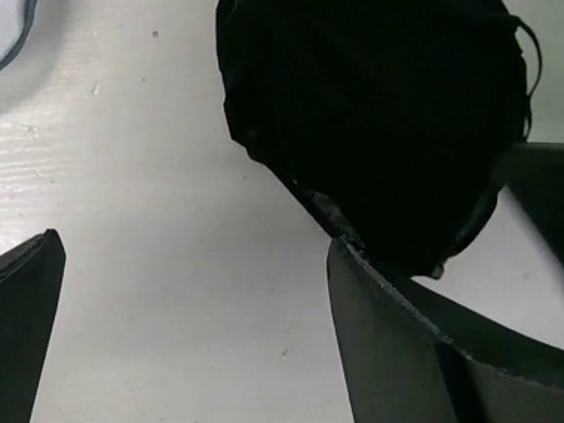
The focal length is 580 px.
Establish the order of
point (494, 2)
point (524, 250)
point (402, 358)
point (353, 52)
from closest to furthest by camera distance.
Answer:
point (402, 358)
point (353, 52)
point (494, 2)
point (524, 250)

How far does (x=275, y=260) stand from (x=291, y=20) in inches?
5.04

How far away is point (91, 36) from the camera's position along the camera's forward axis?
0.876 feet

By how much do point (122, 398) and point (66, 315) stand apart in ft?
0.176

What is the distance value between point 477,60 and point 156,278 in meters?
0.183

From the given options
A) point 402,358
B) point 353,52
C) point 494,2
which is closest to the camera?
point 402,358

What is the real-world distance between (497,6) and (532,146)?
0.147m

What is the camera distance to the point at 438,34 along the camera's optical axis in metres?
0.255

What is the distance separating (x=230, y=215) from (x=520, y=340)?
0.219 m

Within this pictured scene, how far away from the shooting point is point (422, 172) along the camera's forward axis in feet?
0.836

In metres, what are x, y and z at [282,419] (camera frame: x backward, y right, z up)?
(-0.325, 0.000, -0.113)

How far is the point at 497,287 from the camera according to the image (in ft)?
1.138

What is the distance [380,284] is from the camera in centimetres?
11.2

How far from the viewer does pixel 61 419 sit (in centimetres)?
29.2

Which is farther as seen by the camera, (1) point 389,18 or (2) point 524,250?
(2) point 524,250

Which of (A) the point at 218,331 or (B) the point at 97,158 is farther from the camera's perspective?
(A) the point at 218,331

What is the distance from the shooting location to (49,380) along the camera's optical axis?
28.8 centimetres

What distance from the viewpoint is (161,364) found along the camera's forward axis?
11.88 inches

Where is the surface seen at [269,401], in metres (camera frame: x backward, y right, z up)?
(-0.321, -0.008, -0.103)

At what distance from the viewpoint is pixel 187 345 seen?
30.4 centimetres

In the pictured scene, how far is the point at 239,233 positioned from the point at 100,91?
0.100 meters

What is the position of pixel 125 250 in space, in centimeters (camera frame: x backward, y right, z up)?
(-28.7, -7.9, -1.9)

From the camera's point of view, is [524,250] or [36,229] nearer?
[36,229]
